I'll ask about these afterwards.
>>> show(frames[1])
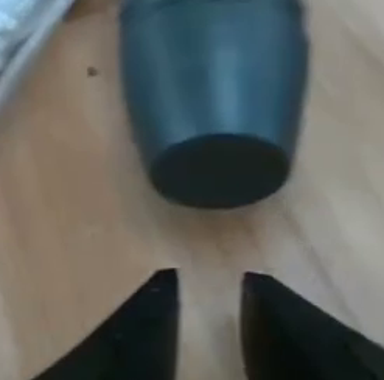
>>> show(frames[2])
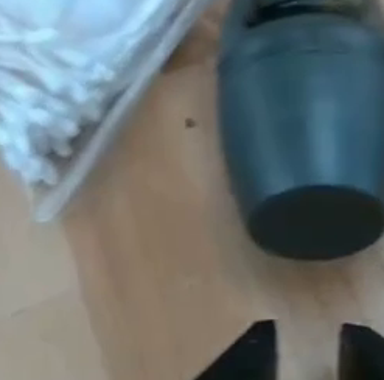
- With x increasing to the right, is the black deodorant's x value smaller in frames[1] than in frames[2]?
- yes
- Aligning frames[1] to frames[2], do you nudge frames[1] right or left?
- right
